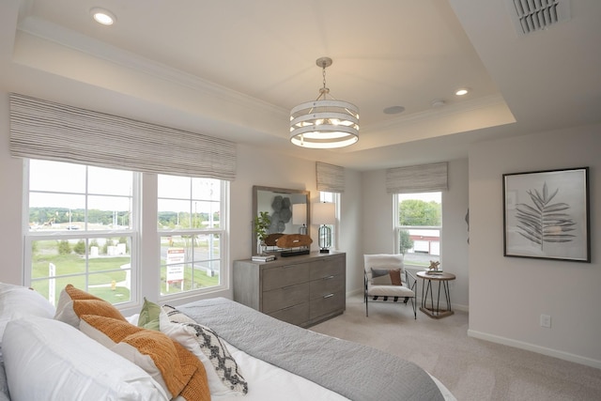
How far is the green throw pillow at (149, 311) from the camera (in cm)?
176.2
